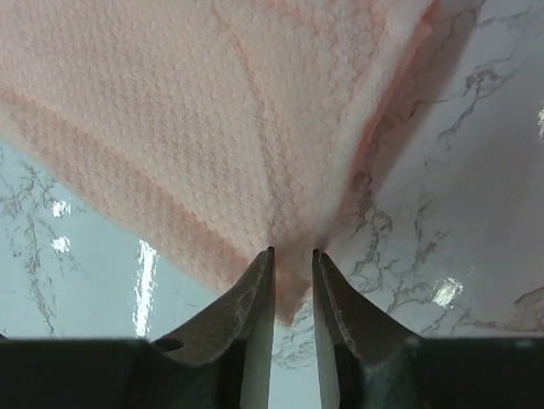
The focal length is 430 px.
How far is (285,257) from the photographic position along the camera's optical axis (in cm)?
15.7

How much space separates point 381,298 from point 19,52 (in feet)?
0.579

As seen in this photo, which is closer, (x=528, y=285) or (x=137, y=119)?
(x=528, y=285)

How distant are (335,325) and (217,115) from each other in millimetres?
94

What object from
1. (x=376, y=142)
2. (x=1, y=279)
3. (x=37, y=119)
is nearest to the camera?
(x=376, y=142)

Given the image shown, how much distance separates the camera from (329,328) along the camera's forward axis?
8.5 centimetres

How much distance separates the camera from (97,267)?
22.8 centimetres

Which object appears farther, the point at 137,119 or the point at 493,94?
the point at 137,119

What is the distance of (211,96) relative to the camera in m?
0.152

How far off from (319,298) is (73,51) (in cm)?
13.6

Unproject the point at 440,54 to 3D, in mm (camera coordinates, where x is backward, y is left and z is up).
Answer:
(-123, -49, 44)

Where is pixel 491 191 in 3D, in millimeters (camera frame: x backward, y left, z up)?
(-129, -68, 4)

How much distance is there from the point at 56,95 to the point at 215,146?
0.245ft

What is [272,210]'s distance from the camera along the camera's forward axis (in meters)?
0.154

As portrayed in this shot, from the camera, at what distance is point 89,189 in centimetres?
18.0

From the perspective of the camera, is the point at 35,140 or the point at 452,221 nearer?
the point at 452,221

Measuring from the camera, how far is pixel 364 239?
154mm

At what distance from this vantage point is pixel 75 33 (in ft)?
0.550

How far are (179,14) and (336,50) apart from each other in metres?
0.058

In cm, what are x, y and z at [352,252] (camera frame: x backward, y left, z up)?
(-15.8, -3.0, -1.8)

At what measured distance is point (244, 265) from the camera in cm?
16.3

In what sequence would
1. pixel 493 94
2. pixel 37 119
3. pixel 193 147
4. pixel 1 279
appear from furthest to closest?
pixel 1 279
pixel 37 119
pixel 193 147
pixel 493 94

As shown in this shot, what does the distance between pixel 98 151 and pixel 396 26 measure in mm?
123
